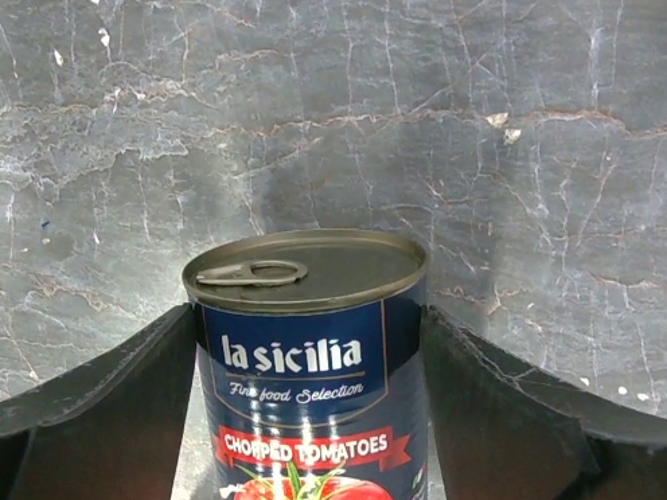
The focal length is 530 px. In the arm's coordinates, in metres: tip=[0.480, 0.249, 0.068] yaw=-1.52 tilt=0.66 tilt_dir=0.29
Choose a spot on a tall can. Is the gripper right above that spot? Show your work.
Tall can: pixel (308, 315)
Going straight down, the gripper lands at: (306, 322)
Gap right in the picture ≈ 0.003 m
Gap up in the picture ≈ 0.009 m
Picture right, in the arm's axes = (cos(yaw), sin(yaw)) = (cos(-1.52), sin(-1.52)) = (0.051, -0.999)
Picture up, in the arm's axes = (-sin(yaw), cos(yaw)) = (0.999, 0.051)
Move = gap right * picture right + gap up * picture up = 0.003 * (0.051, -0.999) + 0.009 * (0.999, 0.051) = (0.009, -0.003) m
Target = tip + move = (0.480, 0.249) + (0.009, -0.003) = (0.489, 0.246) m
Length of the move = sqrt(0.009^2 + (-0.003)^2) = 0.009 m
Lined up (within 0.02 m)? 0.009 < 0.02, so yes
